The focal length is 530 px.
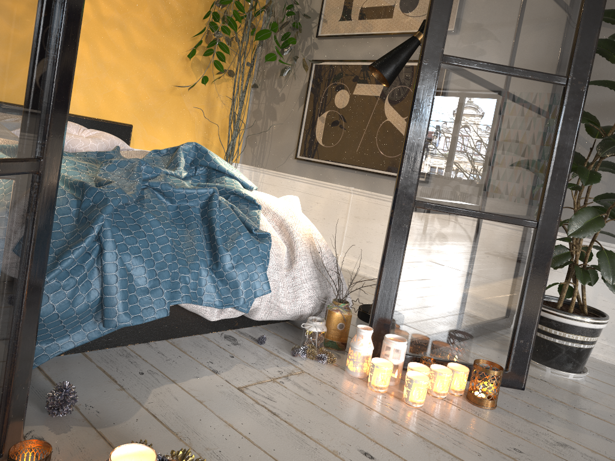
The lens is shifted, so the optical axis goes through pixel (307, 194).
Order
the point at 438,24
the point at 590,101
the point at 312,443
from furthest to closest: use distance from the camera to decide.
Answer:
1. the point at 590,101
2. the point at 438,24
3. the point at 312,443

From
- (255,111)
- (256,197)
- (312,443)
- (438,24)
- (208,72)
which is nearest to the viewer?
(312,443)

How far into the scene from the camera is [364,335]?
1945mm

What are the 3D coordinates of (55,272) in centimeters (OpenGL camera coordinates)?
(-70, -22, -148)

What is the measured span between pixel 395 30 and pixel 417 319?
7.75 feet

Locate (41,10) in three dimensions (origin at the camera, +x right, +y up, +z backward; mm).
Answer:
(-465, 321, -929)

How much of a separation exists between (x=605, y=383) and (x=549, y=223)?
0.90 metres

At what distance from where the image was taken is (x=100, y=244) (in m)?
1.64

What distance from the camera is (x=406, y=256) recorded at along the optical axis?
6.72 ft

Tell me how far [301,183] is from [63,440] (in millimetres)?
3155

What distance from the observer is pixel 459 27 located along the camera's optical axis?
1.98m

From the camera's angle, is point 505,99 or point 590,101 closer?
point 505,99

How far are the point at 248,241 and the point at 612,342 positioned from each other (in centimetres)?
200

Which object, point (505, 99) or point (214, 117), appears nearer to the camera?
point (505, 99)

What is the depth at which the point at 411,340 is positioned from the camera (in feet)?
6.80

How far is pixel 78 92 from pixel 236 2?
50.2 inches

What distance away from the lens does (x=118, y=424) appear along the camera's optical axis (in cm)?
137

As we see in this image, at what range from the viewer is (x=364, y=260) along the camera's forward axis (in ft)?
12.5

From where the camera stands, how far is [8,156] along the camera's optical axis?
35.5 inches

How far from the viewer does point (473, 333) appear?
2.07 m

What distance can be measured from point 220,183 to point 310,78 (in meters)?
2.10

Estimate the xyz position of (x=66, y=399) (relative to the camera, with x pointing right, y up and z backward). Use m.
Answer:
(-0.60, -0.51, -1.33)

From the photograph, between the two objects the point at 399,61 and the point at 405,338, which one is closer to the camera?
the point at 405,338
